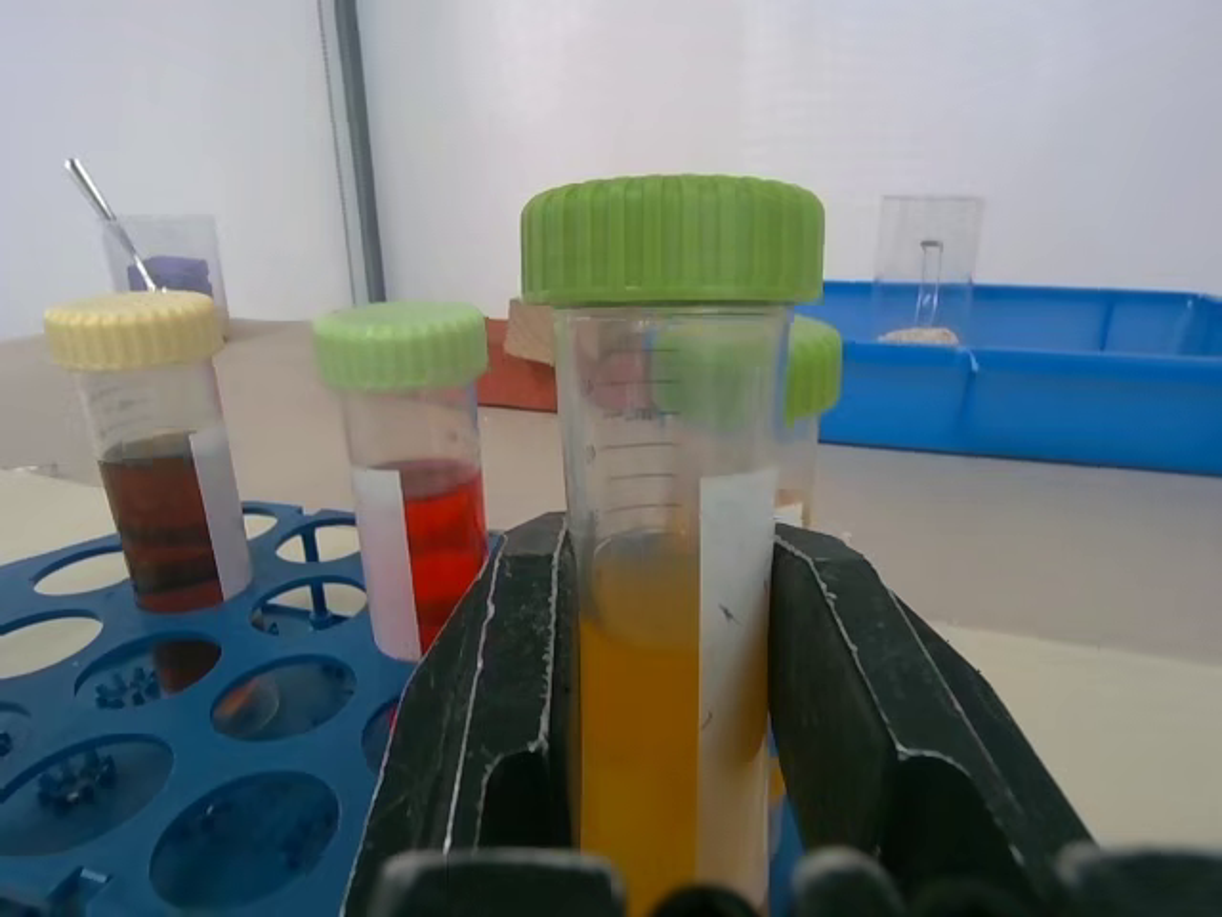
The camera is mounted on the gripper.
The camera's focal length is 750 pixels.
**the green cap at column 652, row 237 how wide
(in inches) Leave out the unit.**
0.4

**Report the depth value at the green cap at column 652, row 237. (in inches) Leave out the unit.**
2.7

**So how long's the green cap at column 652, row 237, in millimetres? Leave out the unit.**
32

